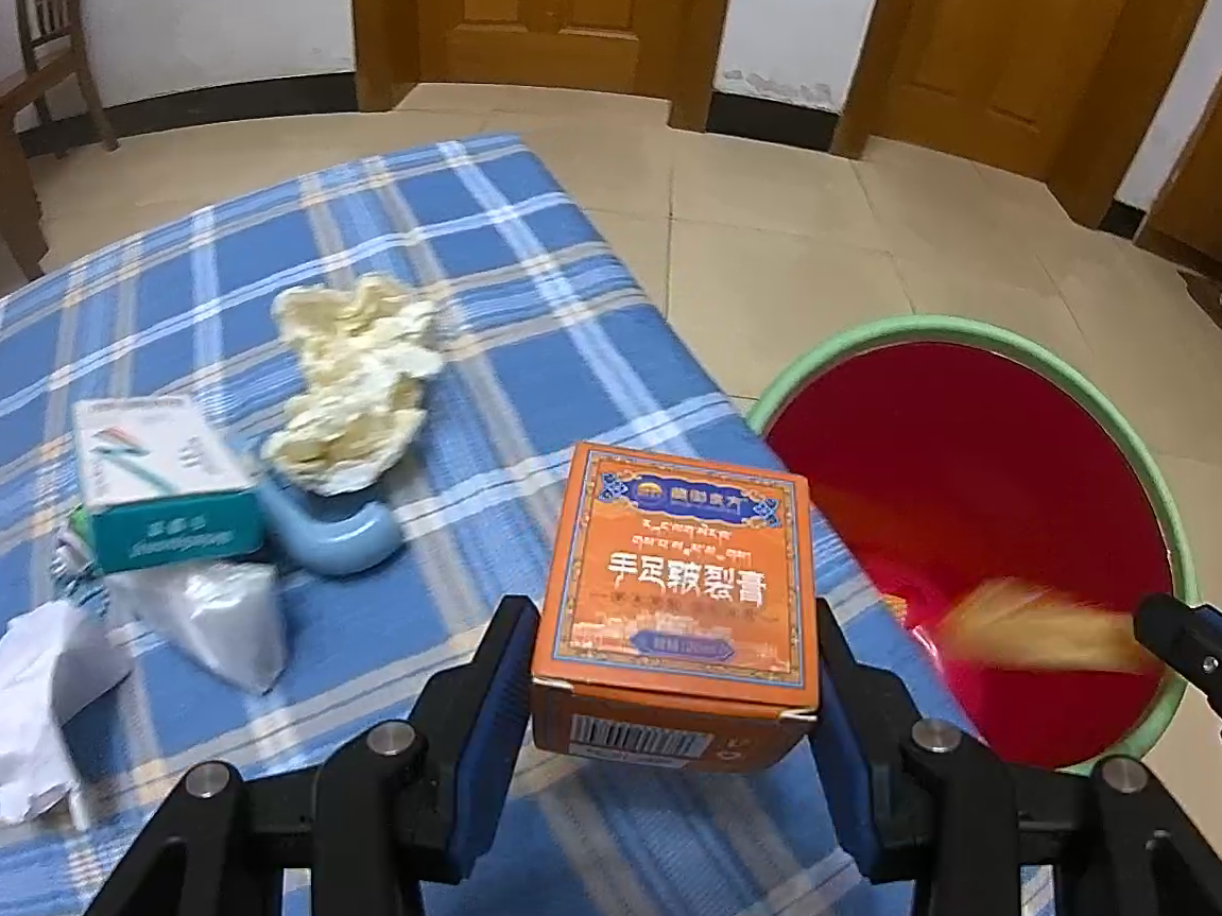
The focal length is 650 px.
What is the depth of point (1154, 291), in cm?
161.3
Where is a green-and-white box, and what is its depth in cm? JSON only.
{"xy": [164, 493], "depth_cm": 12.6}
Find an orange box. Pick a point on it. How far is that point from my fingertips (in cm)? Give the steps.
Where the fingertips would meet: pixel (671, 615), depth: about 13.1 cm
Orange box: pixel (677, 626), depth: about 10.0 cm
Forward = object depth - fingertip depth = 10.0 - 13.1 = -3.1 cm
Right of the fingertips: about 0.1 cm
Down from the fingertips: about -0.6 cm
Straight-line distance = sqrt(forward^2 + right^2 + down^2) = sqrt((-3.1)^2 + 0.1^2 + (-0.6)^2) = 3.2 cm
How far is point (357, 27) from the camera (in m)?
1.33
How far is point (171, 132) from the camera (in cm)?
145.0
